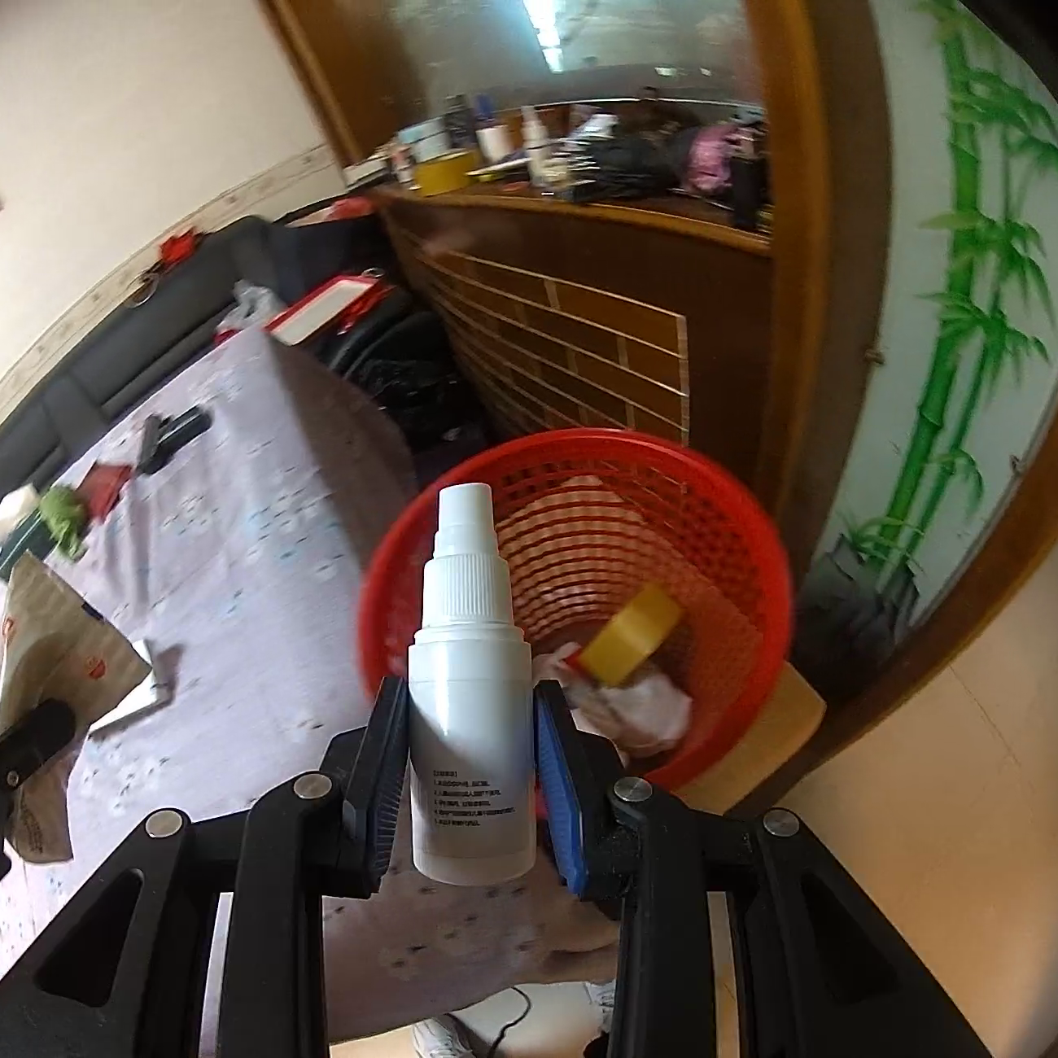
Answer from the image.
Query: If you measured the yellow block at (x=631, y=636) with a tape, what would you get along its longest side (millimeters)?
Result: roughly 74 mm
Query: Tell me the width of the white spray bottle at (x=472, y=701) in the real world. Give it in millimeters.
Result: roughly 28 mm
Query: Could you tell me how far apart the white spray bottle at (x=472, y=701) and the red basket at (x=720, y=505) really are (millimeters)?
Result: roughly 193 mm
